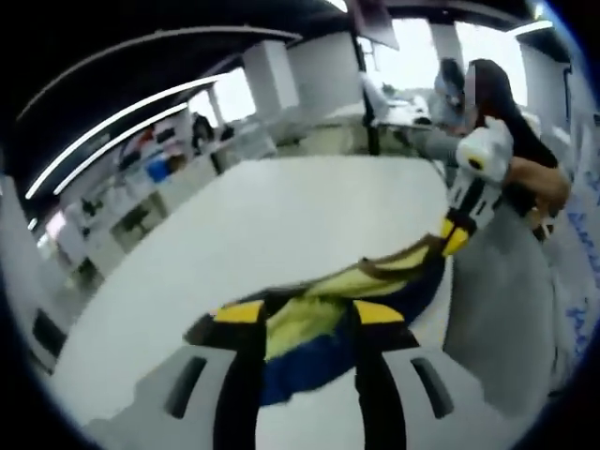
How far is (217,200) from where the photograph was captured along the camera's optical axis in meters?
0.850

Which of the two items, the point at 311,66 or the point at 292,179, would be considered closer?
the point at 292,179

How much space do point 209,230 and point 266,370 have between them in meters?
0.548

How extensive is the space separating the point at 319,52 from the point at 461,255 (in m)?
5.330

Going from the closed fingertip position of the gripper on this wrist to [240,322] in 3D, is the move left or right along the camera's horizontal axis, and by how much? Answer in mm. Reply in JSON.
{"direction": "left", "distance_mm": 28}

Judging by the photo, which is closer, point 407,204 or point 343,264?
point 343,264

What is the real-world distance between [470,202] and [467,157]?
0.224ft

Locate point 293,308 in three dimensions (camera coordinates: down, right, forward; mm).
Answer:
(143, -21, 298)

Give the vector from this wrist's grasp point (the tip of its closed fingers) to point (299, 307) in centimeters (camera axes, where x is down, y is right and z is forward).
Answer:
(9.0, -0.9, 17.3)

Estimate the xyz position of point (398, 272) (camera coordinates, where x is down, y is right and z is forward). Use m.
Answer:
(0.075, 0.133, 0.259)

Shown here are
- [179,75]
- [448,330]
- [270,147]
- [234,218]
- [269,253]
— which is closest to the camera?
[448,330]

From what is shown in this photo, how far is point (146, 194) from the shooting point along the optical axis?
169.3cm

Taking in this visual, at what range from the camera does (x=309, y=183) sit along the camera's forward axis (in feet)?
2.440

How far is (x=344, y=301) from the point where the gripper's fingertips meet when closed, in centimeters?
20.4

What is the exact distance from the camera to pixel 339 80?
12.912ft

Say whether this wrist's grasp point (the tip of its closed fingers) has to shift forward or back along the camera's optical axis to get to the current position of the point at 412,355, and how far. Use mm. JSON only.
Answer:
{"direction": "back", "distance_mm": 69}

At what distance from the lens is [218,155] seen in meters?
2.834

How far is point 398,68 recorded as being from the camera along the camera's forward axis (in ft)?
8.165

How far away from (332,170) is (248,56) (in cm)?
456.5

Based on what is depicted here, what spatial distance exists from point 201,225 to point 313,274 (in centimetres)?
52.9

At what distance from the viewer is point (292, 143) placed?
351.8cm

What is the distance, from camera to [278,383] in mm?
224

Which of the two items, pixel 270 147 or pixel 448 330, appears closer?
pixel 448 330

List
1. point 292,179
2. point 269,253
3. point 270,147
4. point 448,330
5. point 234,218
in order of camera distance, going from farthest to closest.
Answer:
1. point 270,147
2. point 292,179
3. point 234,218
4. point 269,253
5. point 448,330

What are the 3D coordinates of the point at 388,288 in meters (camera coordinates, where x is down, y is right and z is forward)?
(0.102, 0.122, 0.269)

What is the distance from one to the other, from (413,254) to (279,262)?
29.9 cm

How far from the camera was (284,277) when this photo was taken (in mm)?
415
